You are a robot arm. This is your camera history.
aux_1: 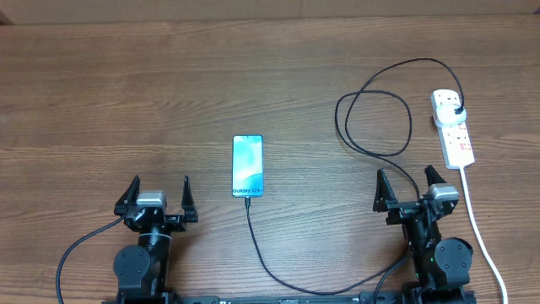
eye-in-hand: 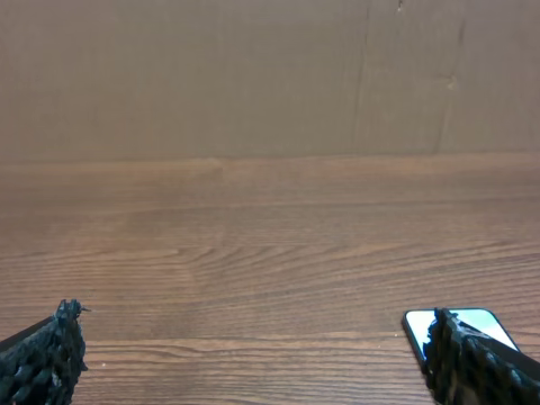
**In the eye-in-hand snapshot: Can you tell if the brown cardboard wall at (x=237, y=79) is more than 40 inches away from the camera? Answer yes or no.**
No

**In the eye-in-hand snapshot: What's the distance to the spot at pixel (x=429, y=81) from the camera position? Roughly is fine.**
23 inches

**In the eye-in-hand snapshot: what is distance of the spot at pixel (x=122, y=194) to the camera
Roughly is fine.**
20 inches

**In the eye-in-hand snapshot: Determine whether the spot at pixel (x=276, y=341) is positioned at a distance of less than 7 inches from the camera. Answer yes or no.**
No

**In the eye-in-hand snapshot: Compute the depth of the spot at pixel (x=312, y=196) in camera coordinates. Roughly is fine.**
20 inches

